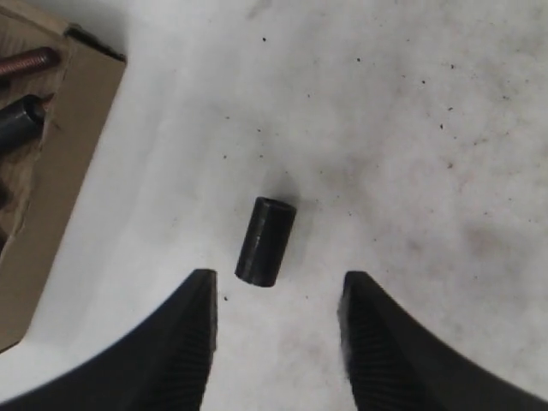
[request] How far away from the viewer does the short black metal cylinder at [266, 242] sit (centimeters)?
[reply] 17.3 cm.
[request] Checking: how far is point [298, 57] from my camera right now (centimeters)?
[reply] 18.1 cm.
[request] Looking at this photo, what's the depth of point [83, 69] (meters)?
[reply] 0.168 m.
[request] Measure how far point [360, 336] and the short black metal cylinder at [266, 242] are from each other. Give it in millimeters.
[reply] 78 mm.
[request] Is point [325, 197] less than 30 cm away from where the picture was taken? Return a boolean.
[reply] True
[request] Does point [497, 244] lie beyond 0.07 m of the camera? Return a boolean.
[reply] True
